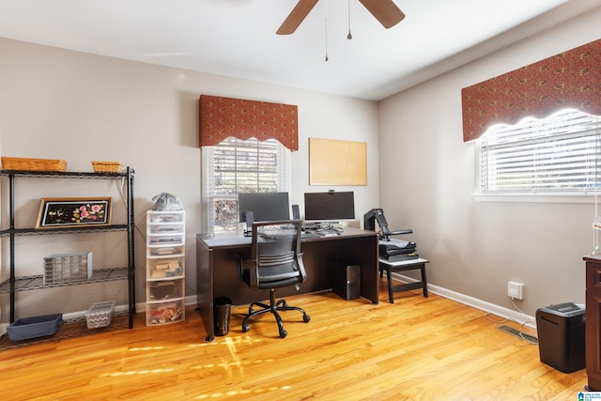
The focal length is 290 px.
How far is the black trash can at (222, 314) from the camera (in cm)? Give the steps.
Edges: (222, 296), (222, 336)
True size ≈ 33.5 cm
Size in the image = 336 − 296 = 40 px
Depth = focal length × true size ÷ size in the image = 290 × 33.5 ÷ 40 = 242.9 cm
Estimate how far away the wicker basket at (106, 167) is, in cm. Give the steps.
Edges: (92, 167), (122, 167)
True size ≈ 26.2 cm
Size in the image = 122 − 92 = 30 px
Depth = focal length × true size ÷ size in the image = 290 × 26.2 ÷ 30 = 253.3 cm
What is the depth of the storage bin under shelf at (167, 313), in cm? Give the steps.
Edges: (145, 314), (184, 310)
True size ≈ 36.3 cm
Size in the image = √((184 − 145)² + (314 − 310)²) = 39 px
Depth = focal length × true size ÷ size in the image = 290 × 36.3 ÷ 39 = 269.9 cm
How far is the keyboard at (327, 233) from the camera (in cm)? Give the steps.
Edges: (319, 233), (338, 233)
True size ≈ 19.7 cm
Size in the image = 338 − 319 = 19 px
Depth = focal length × true size ÷ size in the image = 290 × 19.7 ÷ 19 = 300.7 cm
